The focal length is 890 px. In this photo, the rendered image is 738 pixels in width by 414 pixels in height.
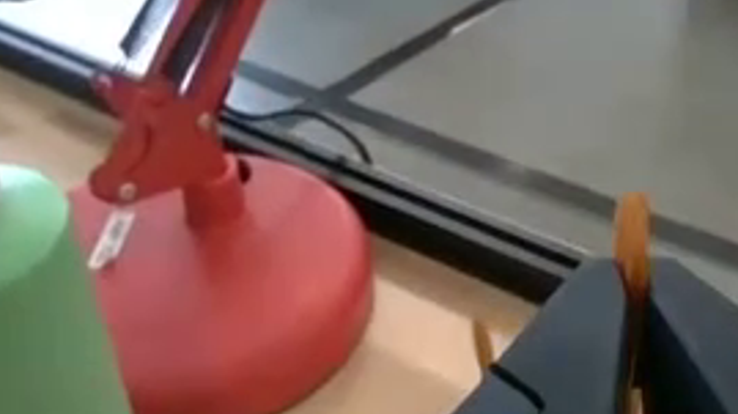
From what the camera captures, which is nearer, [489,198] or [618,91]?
[489,198]

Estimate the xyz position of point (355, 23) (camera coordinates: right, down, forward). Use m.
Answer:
(-0.033, -0.511, 2.516)

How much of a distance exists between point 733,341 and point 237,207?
1.022ft

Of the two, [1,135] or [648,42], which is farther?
[648,42]

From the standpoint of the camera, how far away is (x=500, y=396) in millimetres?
71

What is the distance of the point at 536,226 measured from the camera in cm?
174.4

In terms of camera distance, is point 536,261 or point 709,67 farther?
point 709,67

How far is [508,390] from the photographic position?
0.235ft

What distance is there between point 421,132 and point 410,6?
683mm

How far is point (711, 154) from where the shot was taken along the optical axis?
1.894m

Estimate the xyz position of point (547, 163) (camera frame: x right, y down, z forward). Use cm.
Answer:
(38.7, -9.5, 191.7)

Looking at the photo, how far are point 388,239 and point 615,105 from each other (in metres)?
1.808

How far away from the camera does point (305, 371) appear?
32.8 cm

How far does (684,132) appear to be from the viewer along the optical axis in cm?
197.3

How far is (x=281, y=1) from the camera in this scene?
2653 mm

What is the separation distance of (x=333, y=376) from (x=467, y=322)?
56 mm

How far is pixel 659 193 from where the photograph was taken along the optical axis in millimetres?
1798

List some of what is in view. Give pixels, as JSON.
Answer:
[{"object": "thin wooden-handled paintbrush", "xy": [626, 248]}]
